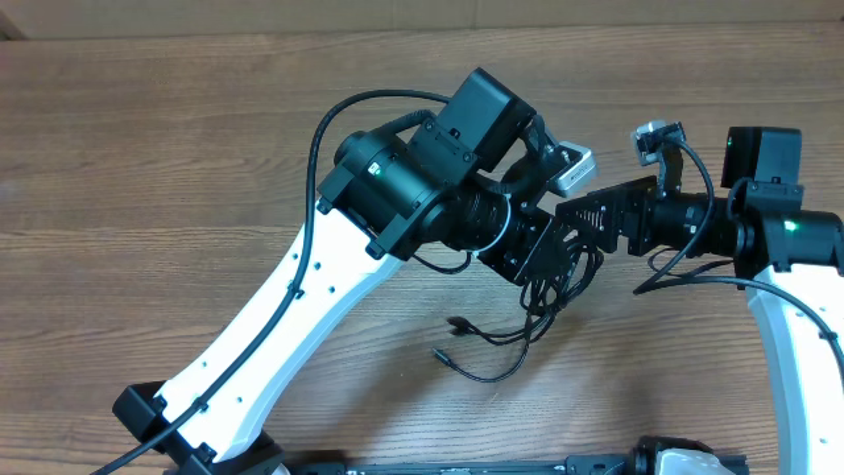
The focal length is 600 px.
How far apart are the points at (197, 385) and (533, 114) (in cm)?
30.2
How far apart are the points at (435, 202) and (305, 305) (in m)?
0.106
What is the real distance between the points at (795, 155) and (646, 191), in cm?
13.2
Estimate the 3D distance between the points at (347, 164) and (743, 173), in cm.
38.5
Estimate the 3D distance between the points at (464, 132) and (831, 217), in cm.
32.2
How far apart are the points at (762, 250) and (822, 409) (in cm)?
12.7
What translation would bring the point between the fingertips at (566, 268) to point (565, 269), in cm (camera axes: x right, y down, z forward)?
-0.3, 0.1, -0.7
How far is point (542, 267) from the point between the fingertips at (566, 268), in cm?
3.4
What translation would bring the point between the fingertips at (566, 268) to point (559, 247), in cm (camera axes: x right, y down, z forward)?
-1.3, -2.1, -2.9
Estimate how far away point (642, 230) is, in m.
0.602
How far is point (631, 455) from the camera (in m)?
0.722
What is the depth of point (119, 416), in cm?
39.8
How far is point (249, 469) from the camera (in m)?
0.416
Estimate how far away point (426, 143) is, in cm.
43.6
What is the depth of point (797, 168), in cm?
53.4
